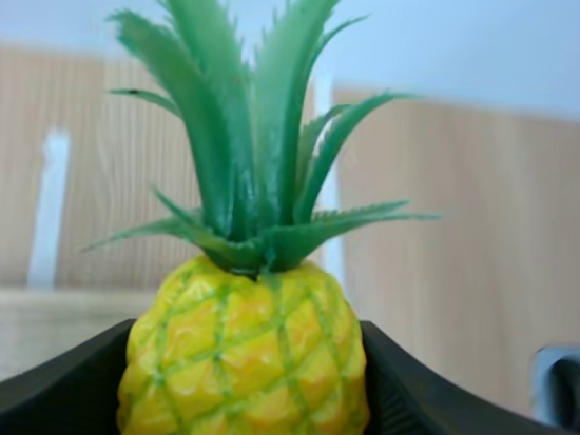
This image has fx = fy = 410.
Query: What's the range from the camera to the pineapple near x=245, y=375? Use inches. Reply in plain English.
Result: The camera sees the pineapple near x=245, y=375 at a depth of 3.2 in.
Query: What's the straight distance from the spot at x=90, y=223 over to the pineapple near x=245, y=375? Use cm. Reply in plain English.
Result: Measured in 3D, the distance from the spot at x=90, y=223 to the pineapple near x=245, y=375 is 18.2 cm.
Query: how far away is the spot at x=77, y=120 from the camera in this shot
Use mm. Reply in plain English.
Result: The depth of the spot at x=77, y=120 is 244 mm.
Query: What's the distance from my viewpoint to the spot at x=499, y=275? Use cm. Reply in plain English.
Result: The distance between the lens and the spot at x=499, y=275 is 28.3 cm.
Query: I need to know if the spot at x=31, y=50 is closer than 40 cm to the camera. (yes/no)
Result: yes
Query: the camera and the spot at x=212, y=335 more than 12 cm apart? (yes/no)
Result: no
